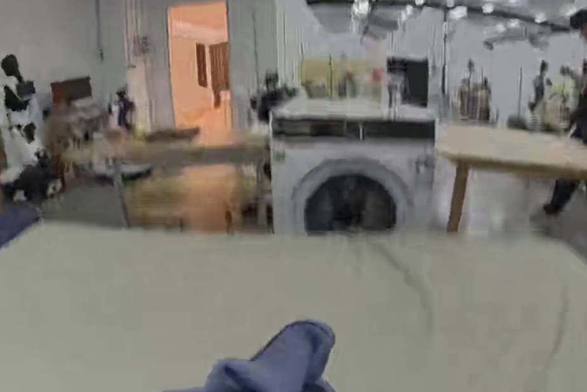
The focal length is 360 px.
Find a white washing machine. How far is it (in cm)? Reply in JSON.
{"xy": [350, 167], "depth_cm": 123.3}
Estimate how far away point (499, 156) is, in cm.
110.1
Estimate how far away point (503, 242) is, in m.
0.854
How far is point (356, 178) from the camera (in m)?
1.254
